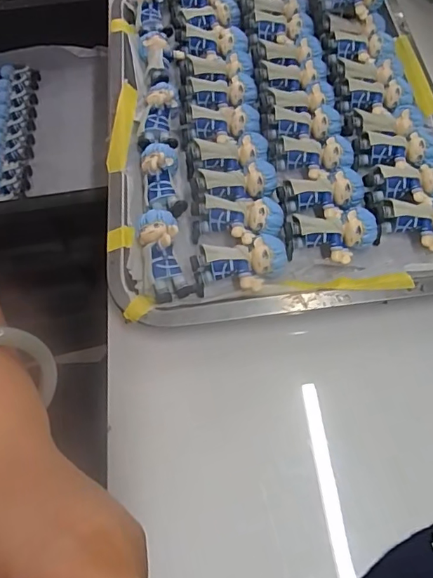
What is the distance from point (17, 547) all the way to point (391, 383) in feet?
0.722

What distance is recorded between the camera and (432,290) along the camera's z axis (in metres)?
0.288

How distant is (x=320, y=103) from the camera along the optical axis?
0.352 meters

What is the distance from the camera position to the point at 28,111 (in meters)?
0.767

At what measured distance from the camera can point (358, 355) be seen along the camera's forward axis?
29.8 cm

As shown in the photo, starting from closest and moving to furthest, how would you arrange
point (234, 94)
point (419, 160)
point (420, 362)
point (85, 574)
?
1. point (85, 574)
2. point (420, 362)
3. point (419, 160)
4. point (234, 94)

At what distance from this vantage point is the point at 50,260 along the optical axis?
68.2 cm

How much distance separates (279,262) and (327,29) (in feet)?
0.749

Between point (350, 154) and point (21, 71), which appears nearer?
point (350, 154)

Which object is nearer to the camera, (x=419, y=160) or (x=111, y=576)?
(x=111, y=576)

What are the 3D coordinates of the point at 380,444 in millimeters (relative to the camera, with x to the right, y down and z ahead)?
(97, 91, 282)

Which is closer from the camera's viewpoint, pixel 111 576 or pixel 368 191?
pixel 111 576

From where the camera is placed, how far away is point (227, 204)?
0.315 metres

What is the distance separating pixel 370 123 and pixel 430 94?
0.059m

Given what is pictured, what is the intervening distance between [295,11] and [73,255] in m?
0.442

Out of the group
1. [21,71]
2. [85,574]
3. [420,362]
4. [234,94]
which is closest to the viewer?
[85,574]

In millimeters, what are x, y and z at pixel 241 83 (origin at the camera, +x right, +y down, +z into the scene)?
(20, -164, 363)

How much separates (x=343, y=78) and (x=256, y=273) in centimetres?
18.3

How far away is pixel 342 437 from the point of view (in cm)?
28.8

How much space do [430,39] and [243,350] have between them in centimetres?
36.5

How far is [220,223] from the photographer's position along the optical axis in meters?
0.318

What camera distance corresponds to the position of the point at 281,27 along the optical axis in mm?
385

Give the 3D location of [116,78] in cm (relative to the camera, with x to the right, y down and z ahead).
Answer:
(-8.2, -17.4, 37.9)
